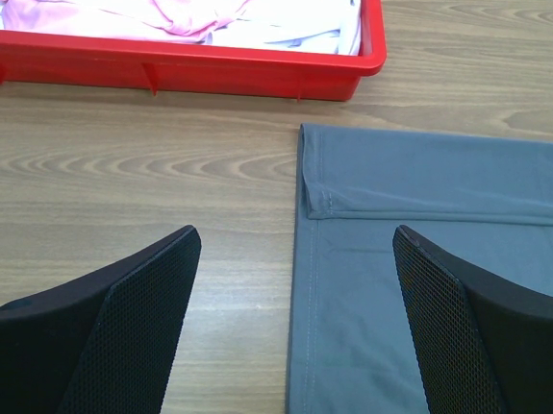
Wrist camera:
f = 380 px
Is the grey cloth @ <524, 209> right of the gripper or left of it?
Right!
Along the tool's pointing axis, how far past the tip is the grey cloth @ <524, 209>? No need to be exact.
I'd say 15 cm.
